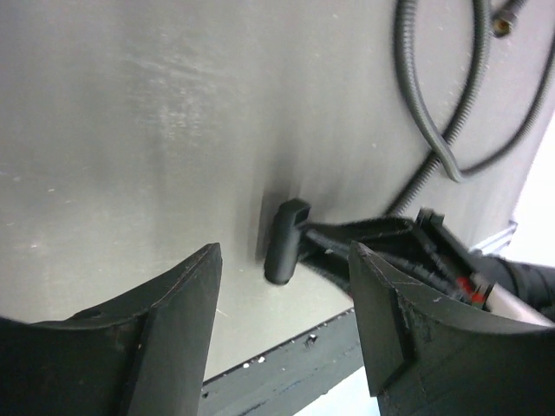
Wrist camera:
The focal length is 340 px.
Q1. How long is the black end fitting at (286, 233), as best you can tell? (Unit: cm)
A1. 6.4 centimetres

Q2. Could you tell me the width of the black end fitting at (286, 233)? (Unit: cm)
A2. 2.1 centimetres

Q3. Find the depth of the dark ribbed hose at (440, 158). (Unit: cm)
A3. 36.2 centimetres

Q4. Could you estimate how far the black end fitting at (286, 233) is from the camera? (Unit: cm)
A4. 23.2 centimetres

